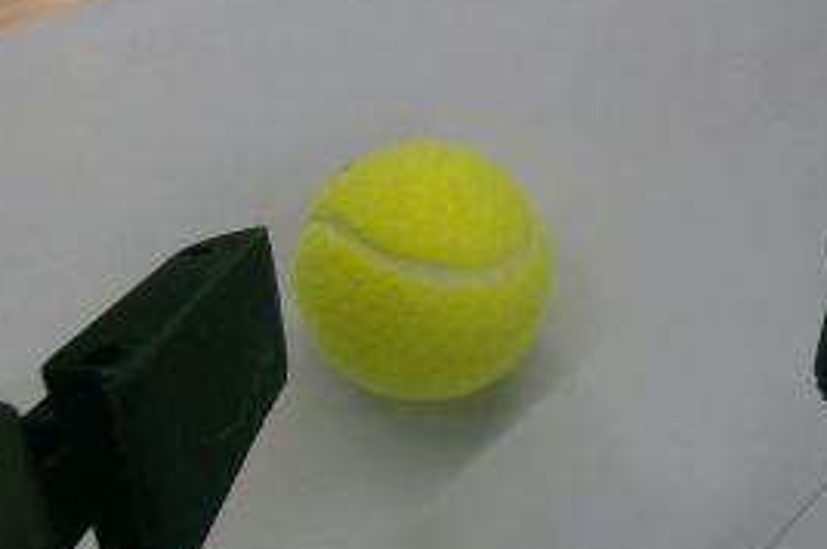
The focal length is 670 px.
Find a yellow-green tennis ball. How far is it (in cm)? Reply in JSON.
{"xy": [421, 254], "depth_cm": 14.7}
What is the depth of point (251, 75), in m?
0.242
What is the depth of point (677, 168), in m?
0.244
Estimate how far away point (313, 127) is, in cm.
23.4
